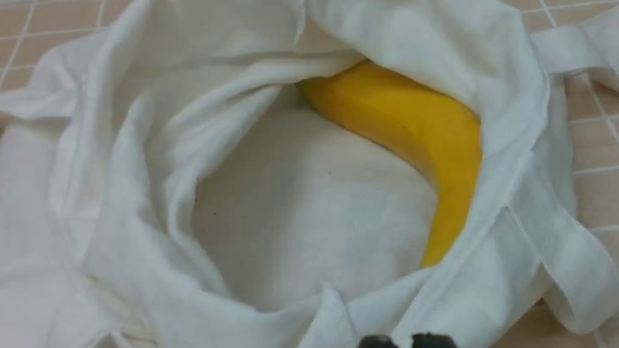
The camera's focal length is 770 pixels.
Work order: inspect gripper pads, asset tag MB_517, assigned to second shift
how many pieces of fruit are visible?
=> There's one.
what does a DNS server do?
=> It translates domain names into IP addresses.
Q: distance between the yellow banana @ column 429, row 133 and point column 177, row 49? Measure in inches. Tell me briefly.
=> Somewhere around 4.6 inches.
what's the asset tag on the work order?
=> The asset tag is MB_517.
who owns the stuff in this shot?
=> Can't tell who owns it from the photo.
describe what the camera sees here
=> An open white cloth bag on a tan tiled surface with a yellow banana inside, and dark tips just visible at the bottom edge.
how much further is point column 229, row 122 than point column 91, row 199 from the cam
Measure in inches. Tell me briefly.
=> 2.0 inches.
Pick the farther one: the white bag @ column 326, row 346 or the yellow banana @ column 429, row 133. Tell me briefly.
=> The yellow banana lies farther out.
